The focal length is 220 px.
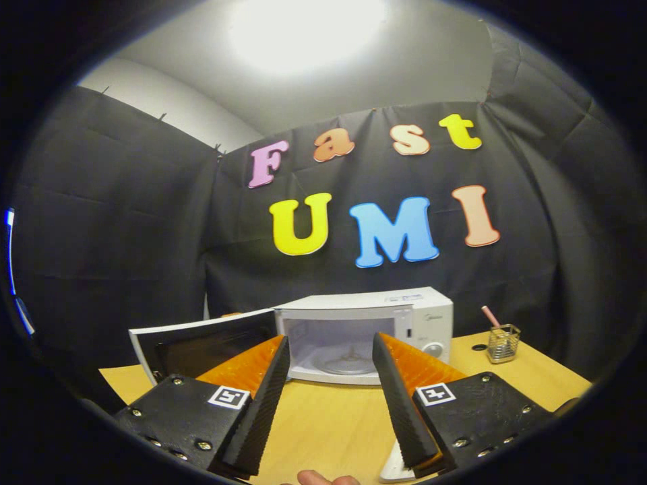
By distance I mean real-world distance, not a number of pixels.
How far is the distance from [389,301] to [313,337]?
345 mm

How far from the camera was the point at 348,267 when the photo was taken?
879mm

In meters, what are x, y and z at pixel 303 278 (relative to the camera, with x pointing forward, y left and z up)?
(0.941, 0.087, -0.178)

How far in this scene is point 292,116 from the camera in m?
2.15

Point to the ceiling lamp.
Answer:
(304,30)

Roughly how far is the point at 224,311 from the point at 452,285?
1.11 metres

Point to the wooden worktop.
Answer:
[331,417]

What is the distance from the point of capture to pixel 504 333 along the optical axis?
38.9 centimetres

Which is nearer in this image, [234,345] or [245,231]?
[234,345]

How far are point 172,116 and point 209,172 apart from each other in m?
0.88

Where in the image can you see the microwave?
(365,333)

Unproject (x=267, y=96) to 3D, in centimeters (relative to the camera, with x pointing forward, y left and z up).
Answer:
(177.7, 59.9, 176.8)

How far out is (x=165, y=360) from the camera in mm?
219

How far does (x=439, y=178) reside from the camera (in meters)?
0.81

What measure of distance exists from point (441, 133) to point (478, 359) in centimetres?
108.2

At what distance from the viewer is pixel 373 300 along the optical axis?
0.50m

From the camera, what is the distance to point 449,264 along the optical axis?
73.5cm

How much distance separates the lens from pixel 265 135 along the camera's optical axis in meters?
2.47

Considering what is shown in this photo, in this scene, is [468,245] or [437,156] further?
[437,156]

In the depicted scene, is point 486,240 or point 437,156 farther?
point 437,156
